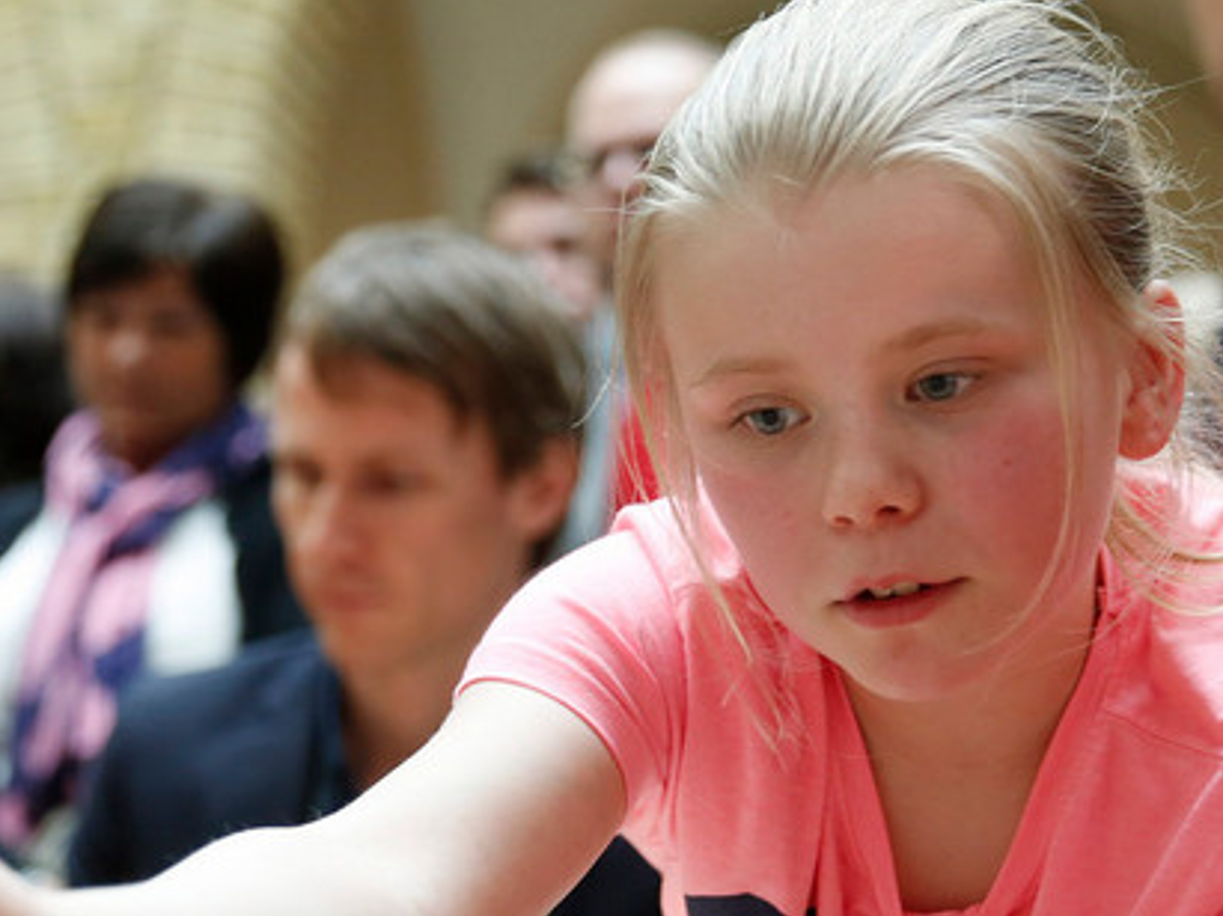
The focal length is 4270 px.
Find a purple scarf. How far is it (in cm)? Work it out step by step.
Location: (99, 605)
Edge pixels: (4, 846), (236, 405)
Size in the image = √((236 − 4)² + (846 − 405)²) = 498 px
Real size ≈ 44.7 cm
Depth = focal length × real size / size in the image = 4270 × 44.7 / 498 = 383.3 cm
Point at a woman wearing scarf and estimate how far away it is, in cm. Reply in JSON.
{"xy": [99, 536], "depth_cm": 387.9}
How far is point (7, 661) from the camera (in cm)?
392.2
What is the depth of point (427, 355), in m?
3.08
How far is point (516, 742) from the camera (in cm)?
192.2
